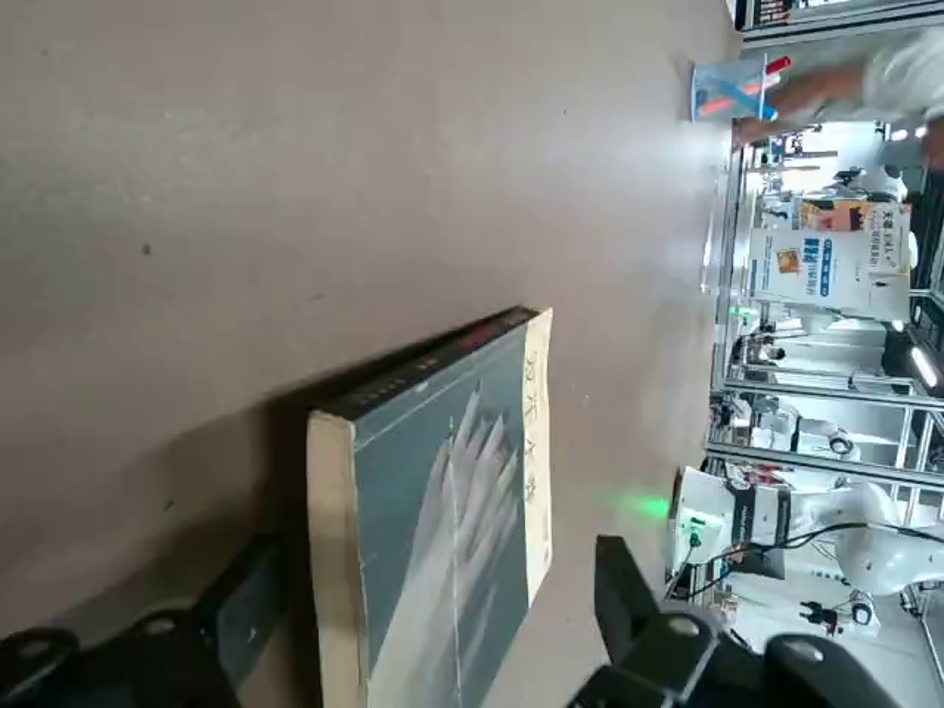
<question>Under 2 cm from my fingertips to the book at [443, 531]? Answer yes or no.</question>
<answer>no</answer>
